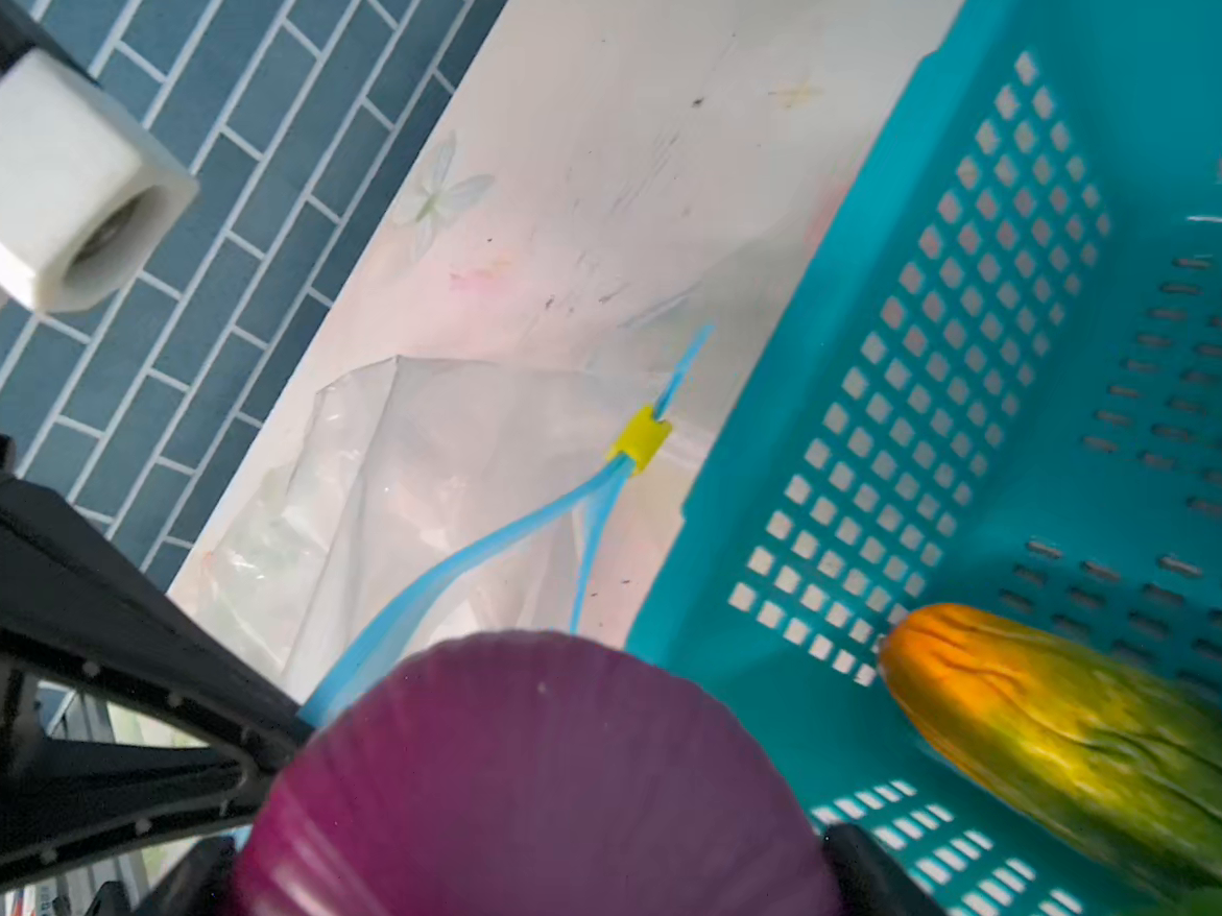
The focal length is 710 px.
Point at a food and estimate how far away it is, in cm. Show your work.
Pixel: (1083, 740)
Opposite edges: (1056, 834), (1145, 674)
Size in the image = sqrt((1145 - 1056)^2 + (834 - 674)^2) = 183 px
True size ≈ 4.3 cm
Depth = focal length * true size / size in the image = 710 * 4.3 / 183 = 16.7 cm
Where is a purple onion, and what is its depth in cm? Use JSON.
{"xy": [534, 870], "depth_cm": 6.7}
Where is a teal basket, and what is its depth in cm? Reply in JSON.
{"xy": [1062, 423], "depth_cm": 23.3}
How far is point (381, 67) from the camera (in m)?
0.616
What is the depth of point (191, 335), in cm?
59.9
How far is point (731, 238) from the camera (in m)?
0.358
